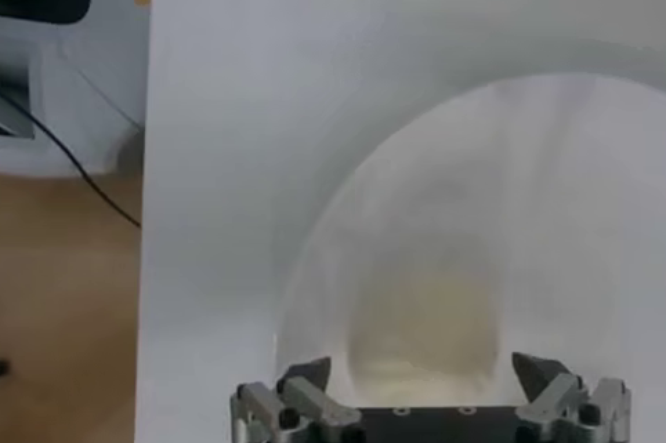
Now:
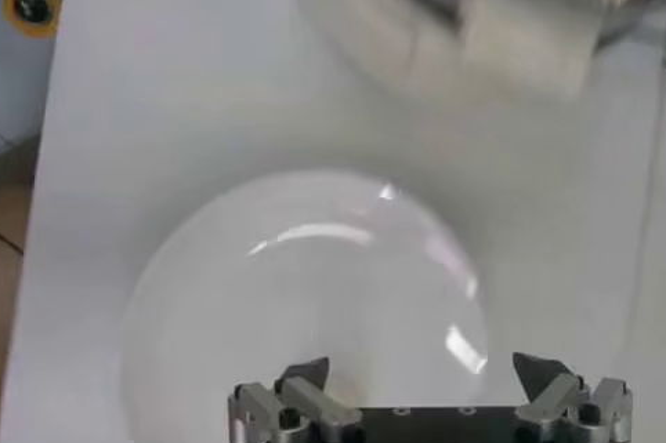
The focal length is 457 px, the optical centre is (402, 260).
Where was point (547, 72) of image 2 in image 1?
out of view
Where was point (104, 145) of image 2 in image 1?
[233, 70]
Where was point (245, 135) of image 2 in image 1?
[428, 37]
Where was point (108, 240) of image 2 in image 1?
[248, 212]
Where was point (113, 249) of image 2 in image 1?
[256, 224]
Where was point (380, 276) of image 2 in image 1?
[638, 246]
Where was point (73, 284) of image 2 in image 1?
[208, 278]
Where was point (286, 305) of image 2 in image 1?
[500, 297]
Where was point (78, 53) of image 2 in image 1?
out of view
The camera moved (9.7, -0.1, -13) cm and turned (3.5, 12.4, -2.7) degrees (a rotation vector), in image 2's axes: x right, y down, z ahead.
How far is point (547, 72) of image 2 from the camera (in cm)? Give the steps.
In image 1: out of view, so can't triangulate
Depth ≈ 24.9 cm
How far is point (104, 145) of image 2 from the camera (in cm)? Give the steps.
In image 1: (233, 70)
Lens distortion: small
Without the rotation = (233, 70) rotated by (-3.5, -12.4, 2.7) degrees = (125, 73)
Parallax in y = 73 - 145 = -72 px
Pixels from centre = 73 - 260 = -187 px
Depth = (focal length * move down - pixels from centre * move ahead) / parallax = (457 * (-0.1) - (-187) * (-13)) / (-72) = (-45.7 - 2431) / (-72) = -2476.7 / (-72) = 34.4 cm
